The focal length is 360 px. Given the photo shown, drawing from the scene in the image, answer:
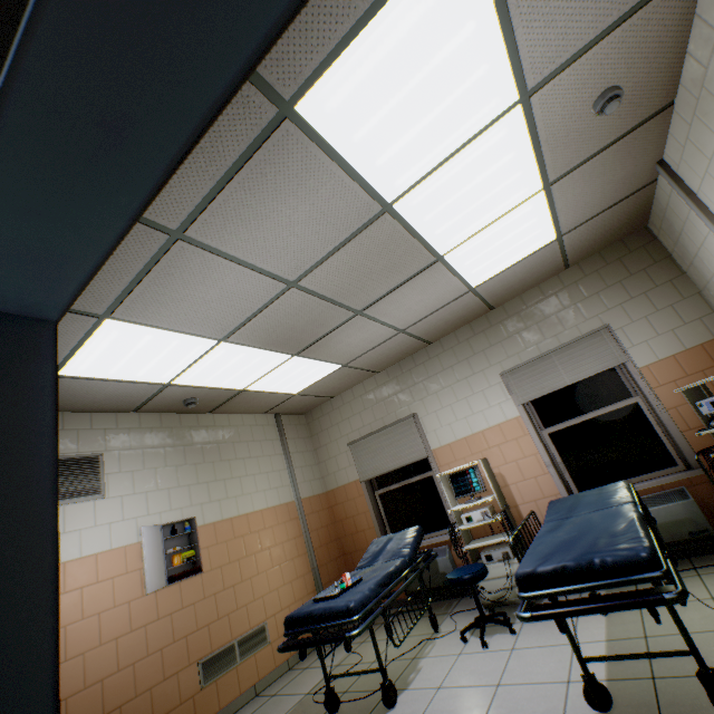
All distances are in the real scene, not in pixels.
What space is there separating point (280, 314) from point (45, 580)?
2875 millimetres

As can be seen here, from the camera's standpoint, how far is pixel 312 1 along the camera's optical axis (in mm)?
1414

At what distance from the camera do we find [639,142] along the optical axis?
279 centimetres

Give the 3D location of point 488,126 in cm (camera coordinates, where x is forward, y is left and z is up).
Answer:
(222, -82, 144)

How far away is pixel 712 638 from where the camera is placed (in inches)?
91.8

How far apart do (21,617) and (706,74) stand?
3.70 m

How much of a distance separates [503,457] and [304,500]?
10.3 ft

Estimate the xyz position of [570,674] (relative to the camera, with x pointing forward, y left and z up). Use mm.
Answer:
(2469, -1477, -2195)

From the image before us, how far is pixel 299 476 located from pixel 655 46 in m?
6.01

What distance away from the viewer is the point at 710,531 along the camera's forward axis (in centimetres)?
338

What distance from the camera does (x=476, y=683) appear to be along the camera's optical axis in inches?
108

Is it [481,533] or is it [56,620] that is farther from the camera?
[481,533]

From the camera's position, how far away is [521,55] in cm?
187

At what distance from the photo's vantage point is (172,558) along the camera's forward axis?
3803 mm

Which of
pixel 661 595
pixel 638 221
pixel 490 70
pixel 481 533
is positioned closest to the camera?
pixel 661 595

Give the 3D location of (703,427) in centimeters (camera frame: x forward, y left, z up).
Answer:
(365, -354, -72)

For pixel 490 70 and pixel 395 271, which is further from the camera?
pixel 395 271

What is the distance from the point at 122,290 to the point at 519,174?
2996mm

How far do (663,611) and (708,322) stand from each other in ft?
9.31

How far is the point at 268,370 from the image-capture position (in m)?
4.43

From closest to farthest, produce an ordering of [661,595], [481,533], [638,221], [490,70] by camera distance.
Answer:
1. [661,595]
2. [490,70]
3. [638,221]
4. [481,533]

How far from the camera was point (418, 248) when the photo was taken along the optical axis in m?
3.12
